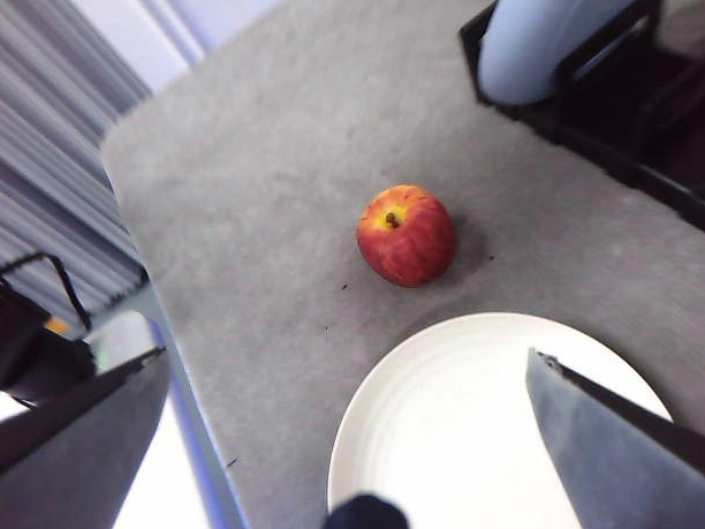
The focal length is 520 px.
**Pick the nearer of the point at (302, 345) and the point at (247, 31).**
The point at (302, 345).

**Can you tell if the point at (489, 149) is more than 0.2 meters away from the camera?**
Yes.

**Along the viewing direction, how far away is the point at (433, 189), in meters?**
About 0.448 meters.

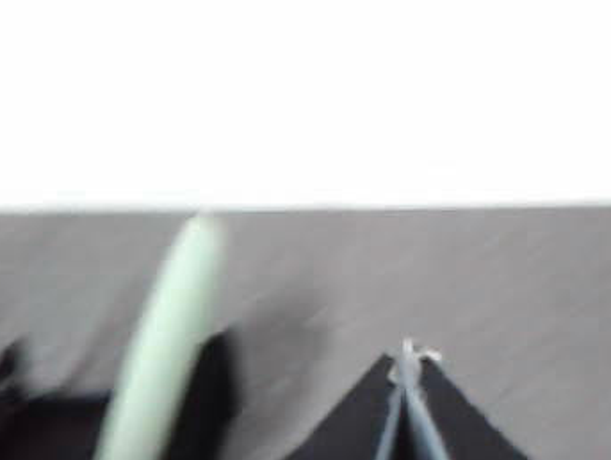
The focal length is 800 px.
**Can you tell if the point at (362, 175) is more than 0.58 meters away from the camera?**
Yes.

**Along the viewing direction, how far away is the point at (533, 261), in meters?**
About 0.757 meters.

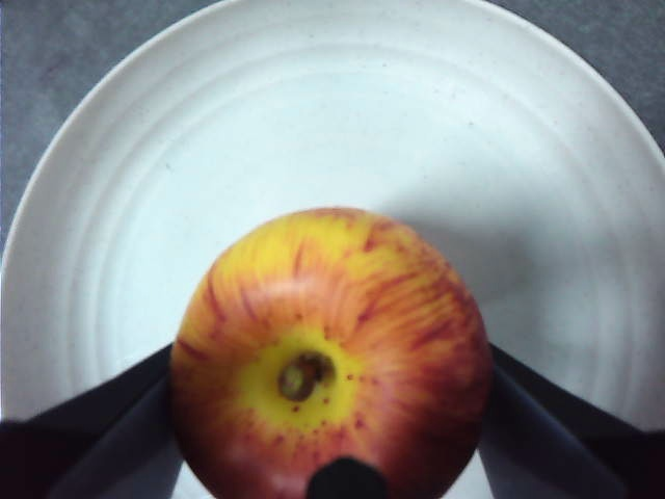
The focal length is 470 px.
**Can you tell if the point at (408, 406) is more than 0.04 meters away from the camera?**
Yes.

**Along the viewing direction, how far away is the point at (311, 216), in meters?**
About 0.092 meters.

